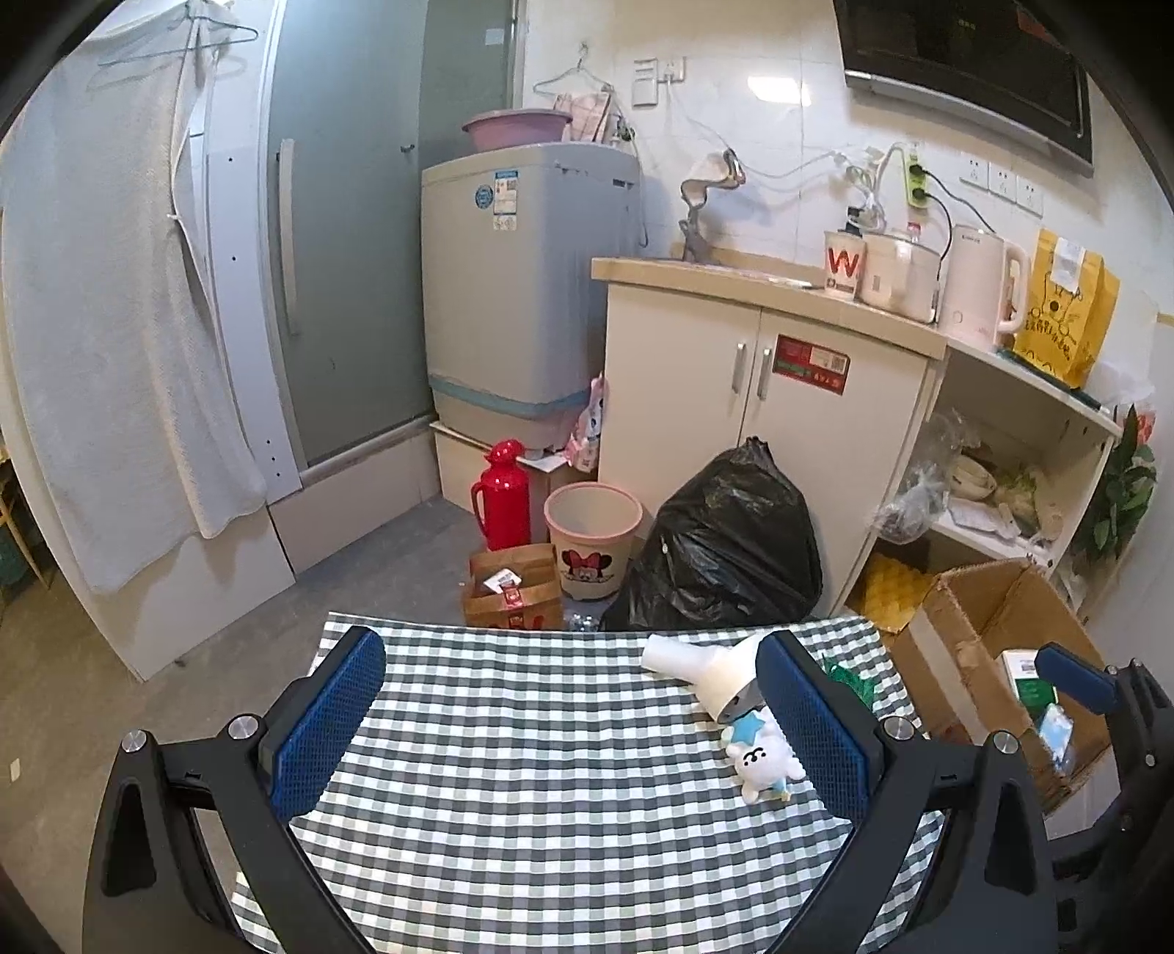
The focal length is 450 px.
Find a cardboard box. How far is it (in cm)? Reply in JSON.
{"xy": [532, 604], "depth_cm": 82.8}
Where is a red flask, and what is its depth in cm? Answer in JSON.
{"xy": [503, 514], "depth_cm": 110.3}
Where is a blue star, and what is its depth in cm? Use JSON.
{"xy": [748, 726], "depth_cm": 29.1}
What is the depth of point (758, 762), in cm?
26.7
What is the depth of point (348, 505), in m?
1.26
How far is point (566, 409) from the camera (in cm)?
112.8
